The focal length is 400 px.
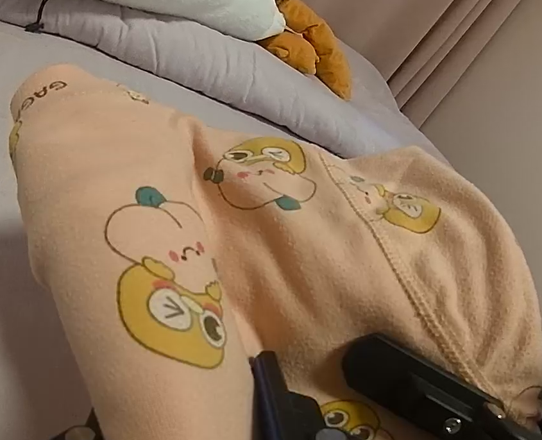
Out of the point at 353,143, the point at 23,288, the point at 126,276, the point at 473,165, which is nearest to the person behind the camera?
the point at 126,276

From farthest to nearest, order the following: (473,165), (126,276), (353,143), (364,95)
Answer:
(473,165) → (364,95) → (353,143) → (126,276)

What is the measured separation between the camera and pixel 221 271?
0.132m

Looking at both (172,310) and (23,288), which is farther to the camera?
(23,288)

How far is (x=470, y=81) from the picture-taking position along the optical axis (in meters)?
1.475

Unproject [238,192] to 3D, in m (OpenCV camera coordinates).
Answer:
(-0.011, -0.010, 0.144)

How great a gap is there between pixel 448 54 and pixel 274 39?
1.043 meters

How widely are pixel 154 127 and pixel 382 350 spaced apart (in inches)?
4.15

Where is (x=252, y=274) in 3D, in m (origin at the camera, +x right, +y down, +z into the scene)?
(-0.006, 0.018, 0.133)

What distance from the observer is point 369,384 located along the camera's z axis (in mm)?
110

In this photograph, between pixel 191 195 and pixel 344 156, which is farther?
pixel 344 156

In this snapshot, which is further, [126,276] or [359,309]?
[359,309]

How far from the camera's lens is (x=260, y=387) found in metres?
0.097

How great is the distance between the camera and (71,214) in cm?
9.5

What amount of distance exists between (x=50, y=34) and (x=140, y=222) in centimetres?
43.3

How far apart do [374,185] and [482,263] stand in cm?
5.5

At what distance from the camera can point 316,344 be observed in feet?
0.401

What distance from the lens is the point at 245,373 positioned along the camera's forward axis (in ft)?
0.318

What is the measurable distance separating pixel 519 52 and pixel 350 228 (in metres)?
1.669

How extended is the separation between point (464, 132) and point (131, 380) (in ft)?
5.616

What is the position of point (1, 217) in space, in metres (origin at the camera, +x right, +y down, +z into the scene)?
(-0.153, -0.006, 0.194)

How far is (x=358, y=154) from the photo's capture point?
23.77 inches

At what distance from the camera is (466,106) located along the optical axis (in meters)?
1.497
